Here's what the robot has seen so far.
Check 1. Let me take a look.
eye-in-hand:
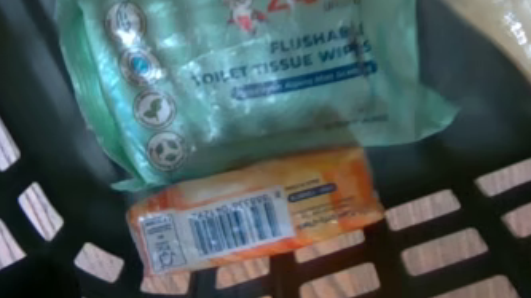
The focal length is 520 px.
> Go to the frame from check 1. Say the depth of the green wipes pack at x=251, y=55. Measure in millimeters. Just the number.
170
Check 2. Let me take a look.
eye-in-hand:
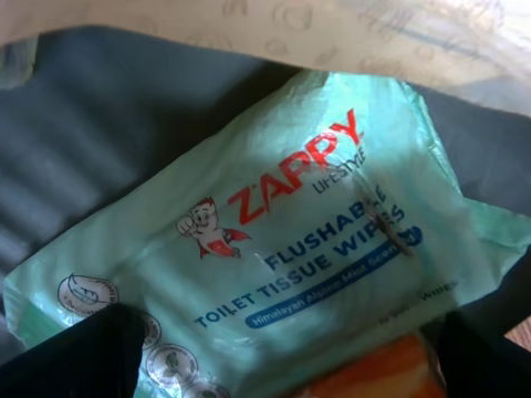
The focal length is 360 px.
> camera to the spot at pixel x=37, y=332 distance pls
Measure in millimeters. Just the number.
98
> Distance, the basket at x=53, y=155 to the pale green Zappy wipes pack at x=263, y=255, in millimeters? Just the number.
58
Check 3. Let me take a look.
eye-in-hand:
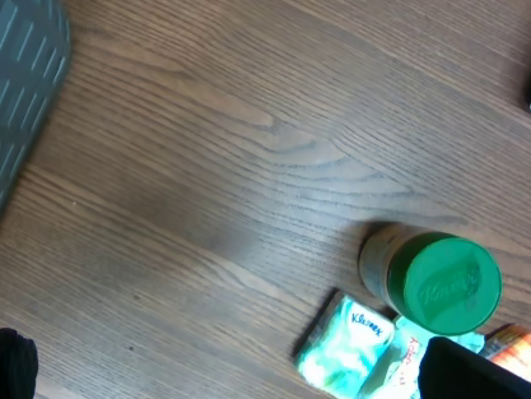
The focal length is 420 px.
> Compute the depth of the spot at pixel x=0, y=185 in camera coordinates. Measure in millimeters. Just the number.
269
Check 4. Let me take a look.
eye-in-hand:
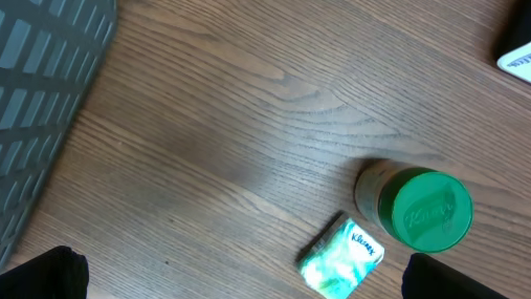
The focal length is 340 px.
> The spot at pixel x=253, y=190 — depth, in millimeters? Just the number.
346
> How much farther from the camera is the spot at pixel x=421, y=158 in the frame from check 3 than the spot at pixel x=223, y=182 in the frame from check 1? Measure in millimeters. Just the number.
198
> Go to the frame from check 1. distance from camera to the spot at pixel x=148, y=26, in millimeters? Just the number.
170
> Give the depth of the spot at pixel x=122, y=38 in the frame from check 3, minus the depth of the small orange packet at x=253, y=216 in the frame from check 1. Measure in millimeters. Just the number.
167
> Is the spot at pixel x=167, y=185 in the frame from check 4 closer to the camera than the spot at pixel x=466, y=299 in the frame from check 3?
no
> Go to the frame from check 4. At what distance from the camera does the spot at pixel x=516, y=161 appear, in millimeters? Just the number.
368
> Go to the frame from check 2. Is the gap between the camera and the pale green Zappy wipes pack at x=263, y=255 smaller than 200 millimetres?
yes
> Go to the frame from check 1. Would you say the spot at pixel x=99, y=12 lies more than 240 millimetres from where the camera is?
no
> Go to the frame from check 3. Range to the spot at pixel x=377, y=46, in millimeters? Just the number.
352
